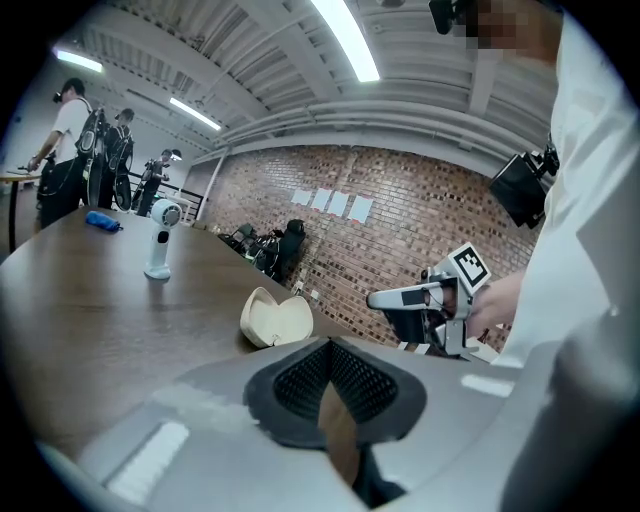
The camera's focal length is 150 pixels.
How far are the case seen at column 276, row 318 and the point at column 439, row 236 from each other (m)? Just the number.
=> 1.57
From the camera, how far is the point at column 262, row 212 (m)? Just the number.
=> 2.33
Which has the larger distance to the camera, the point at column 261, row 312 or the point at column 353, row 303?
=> point at column 353, row 303
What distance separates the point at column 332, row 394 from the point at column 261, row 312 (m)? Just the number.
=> 0.22
